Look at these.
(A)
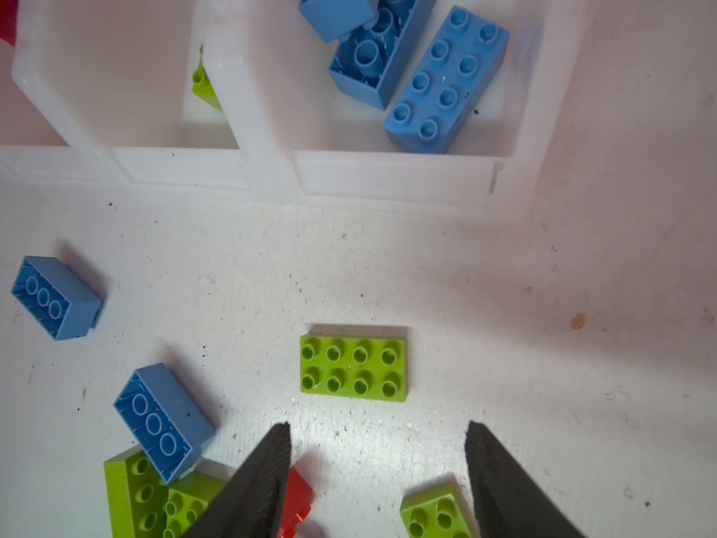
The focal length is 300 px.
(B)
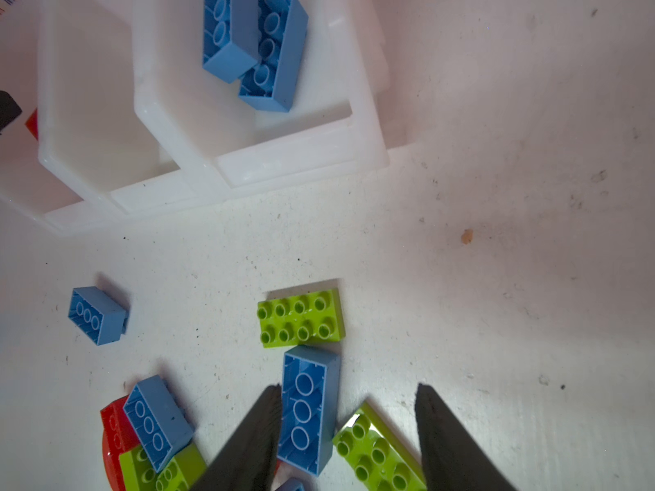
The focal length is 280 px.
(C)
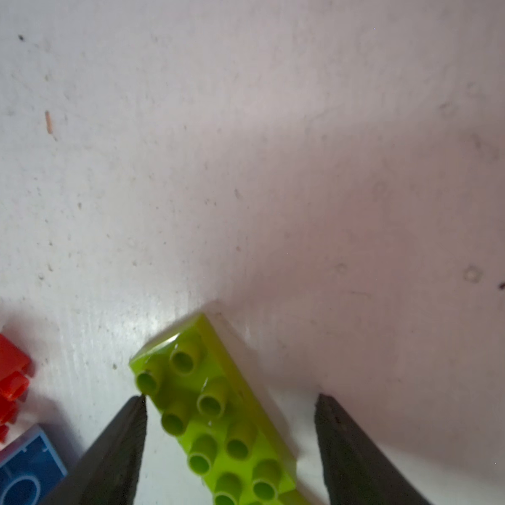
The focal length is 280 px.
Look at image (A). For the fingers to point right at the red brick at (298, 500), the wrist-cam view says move down.
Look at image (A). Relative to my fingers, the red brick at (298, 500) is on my left.
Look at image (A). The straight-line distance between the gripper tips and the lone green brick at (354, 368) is 7.8 cm.
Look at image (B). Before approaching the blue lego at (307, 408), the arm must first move 2.3 cm to the left and 8.4 cm down.
